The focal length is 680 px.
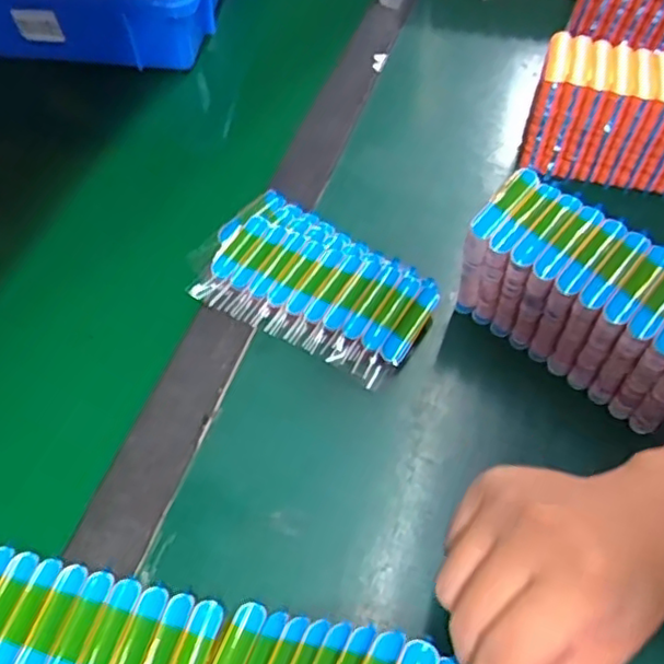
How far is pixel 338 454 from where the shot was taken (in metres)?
0.407

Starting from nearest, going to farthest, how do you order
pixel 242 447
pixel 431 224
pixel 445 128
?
pixel 242 447 → pixel 431 224 → pixel 445 128

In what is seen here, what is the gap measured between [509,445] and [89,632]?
259 millimetres

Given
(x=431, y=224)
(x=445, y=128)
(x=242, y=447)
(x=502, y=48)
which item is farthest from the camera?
(x=502, y=48)

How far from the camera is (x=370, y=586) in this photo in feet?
1.219

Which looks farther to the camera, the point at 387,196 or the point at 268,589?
the point at 387,196

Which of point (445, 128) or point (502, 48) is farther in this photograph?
point (502, 48)

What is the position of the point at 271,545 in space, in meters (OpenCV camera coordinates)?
(-0.033, 0.119, 0.382)

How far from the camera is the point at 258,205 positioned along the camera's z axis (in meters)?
0.515

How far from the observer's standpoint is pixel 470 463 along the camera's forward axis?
413mm

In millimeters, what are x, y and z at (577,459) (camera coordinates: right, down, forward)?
(155, 81, 424)

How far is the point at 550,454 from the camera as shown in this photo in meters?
0.426

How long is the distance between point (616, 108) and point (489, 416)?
241 millimetres

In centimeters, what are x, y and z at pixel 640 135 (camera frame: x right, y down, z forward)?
(22.9, -14.6, 49.1)

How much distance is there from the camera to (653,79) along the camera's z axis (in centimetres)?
52.0

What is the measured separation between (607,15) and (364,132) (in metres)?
0.268

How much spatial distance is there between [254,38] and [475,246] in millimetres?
440

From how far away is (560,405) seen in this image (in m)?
0.438

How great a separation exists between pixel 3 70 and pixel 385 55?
0.363 metres

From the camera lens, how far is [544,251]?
39.8cm

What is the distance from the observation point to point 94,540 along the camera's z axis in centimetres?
38.7

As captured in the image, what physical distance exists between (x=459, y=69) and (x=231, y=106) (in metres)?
0.236

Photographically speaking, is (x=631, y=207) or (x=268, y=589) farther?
(x=631, y=207)
